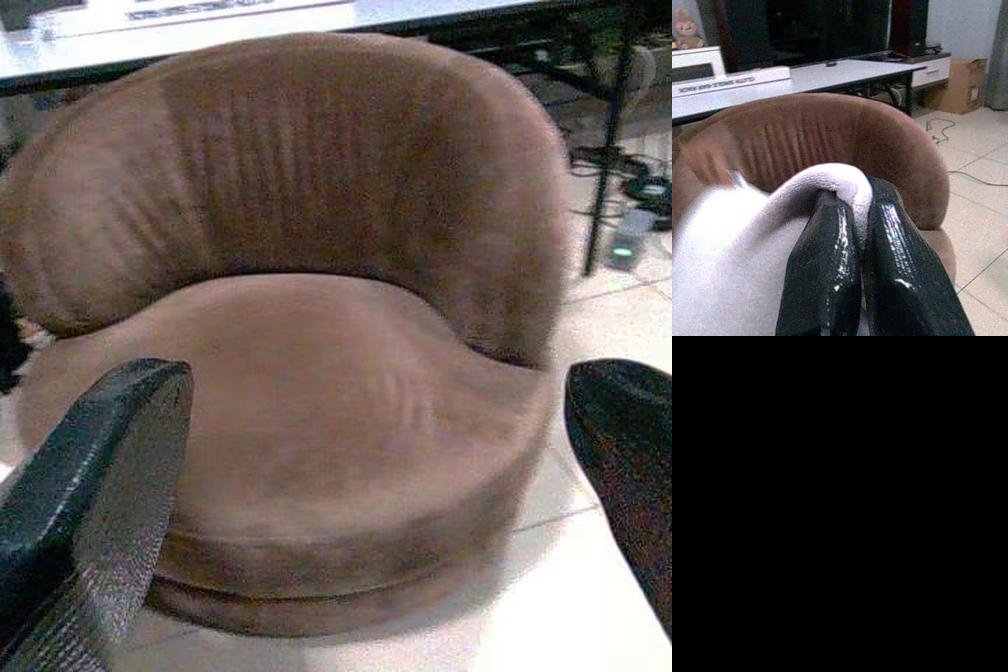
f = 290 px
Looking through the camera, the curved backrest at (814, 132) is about 944 mm away.
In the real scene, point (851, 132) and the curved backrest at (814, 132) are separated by 122 mm, point to point.
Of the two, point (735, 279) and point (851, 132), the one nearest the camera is point (735, 279).
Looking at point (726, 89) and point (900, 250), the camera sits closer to point (900, 250).
